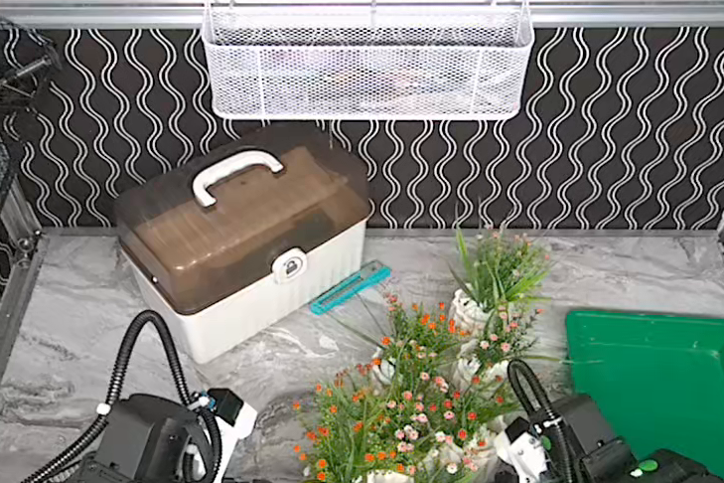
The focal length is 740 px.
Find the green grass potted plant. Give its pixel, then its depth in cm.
(502, 266), 102.0 cm
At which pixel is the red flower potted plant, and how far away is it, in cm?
(421, 336), 91.5 cm
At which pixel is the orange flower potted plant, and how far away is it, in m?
(341, 452), 0.805 m
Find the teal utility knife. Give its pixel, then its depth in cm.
(371, 275), 114.7 cm
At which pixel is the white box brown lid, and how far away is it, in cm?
(217, 245), 92.2 cm
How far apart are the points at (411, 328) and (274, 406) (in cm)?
23.4
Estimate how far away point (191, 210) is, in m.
0.967
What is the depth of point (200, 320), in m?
0.957
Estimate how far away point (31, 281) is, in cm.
118.0
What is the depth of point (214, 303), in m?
0.957
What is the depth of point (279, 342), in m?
1.090
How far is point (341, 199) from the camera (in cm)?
110.4
